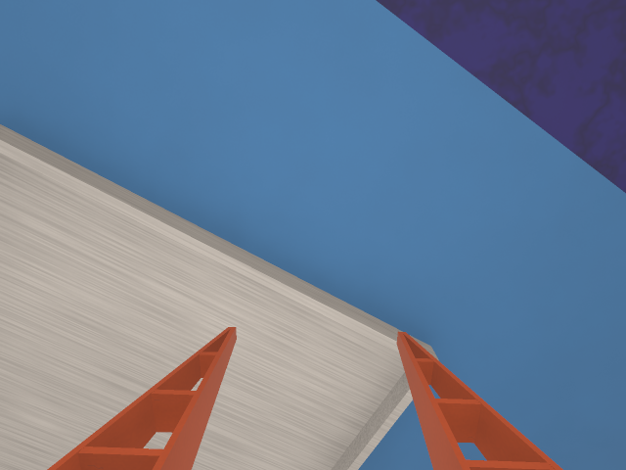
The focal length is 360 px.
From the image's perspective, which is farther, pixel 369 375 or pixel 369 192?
pixel 369 375

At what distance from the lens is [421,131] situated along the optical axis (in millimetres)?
175

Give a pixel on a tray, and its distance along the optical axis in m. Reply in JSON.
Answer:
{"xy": [154, 310], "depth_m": 0.199}

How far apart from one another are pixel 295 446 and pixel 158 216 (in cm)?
16.7

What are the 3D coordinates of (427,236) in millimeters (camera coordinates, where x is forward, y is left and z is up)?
(191, -62, -1)

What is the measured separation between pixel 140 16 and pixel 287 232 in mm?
119

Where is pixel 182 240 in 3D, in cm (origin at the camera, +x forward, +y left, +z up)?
(17.3, 6.3, -0.3)

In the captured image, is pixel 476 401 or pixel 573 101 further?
pixel 573 101

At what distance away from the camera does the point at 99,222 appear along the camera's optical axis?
0.184 metres

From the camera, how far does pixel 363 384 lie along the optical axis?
0.704ft

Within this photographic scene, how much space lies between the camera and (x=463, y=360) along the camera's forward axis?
0.214 m

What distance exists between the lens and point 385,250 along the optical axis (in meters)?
0.193

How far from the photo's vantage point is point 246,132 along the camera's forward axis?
0.175 m

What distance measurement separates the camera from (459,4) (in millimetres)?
160

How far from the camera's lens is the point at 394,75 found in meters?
0.168

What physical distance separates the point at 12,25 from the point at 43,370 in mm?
182

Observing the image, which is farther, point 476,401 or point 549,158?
point 549,158
